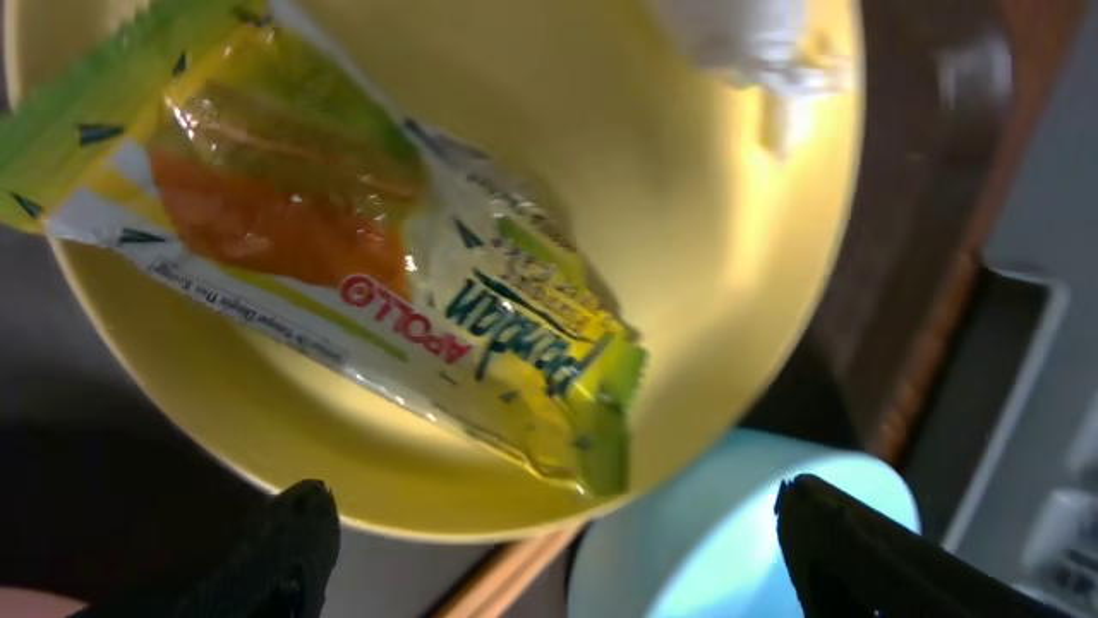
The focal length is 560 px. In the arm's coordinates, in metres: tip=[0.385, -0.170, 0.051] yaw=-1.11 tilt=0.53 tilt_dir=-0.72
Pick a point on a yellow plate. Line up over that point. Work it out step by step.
Yellow plate: pixel (721, 292)
Going straight down, the gripper lands at: (472, 422)
Offset right in the image ≈ 0.082 m
Offset up in the image ≈ 0.019 m
Image right, in the arm's axes = (cos(yaw), sin(yaw)) = (cos(-1.11), sin(-1.11)) = (0.445, -0.896)
Image up, in the arm's axes = (-sin(yaw), cos(yaw)) = (0.896, 0.445)
Move = offset right · image right + offset up · image up = 0.082 · (0.445, -0.896) + 0.019 · (0.896, 0.445) = (0.054, -0.065) m
Goal = tip + move = (0.385, -0.170) + (0.054, -0.065) = (0.439, -0.235) m
Length of the move = √(0.054² + (-0.065)²) = 0.085 m
Lined up before the move (within 0.02 m)? 0.085 ≥ 0.02, so no
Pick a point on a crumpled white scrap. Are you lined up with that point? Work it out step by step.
Crumpled white scrap: pixel (738, 43)
Going straight down, the gripper lands at: (472, 422)
Offset right in the image ≈ 0.075 m
Offset up in the image ≈ 0.086 m
Image right, in the arm's axes = (cos(yaw), sin(yaw)) = (cos(-1.11), sin(-1.11)) = (0.445, -0.896)
Image up, in the arm's axes = (-sin(yaw), cos(yaw)) = (0.896, 0.445)
Move = offset right · image right + offset up · image up = 0.075 · (0.445, -0.896) + 0.086 · (0.896, 0.445) = (0.110, -0.029) m
Goal = tip + move = (0.385, -0.170) + (0.110, -0.029) = (0.495, -0.199) m
Length of the move = √(0.110² + (-0.029)²) = 0.114 m
Lined up (within 0.02 m)? 0.114 ≥ 0.02, so no
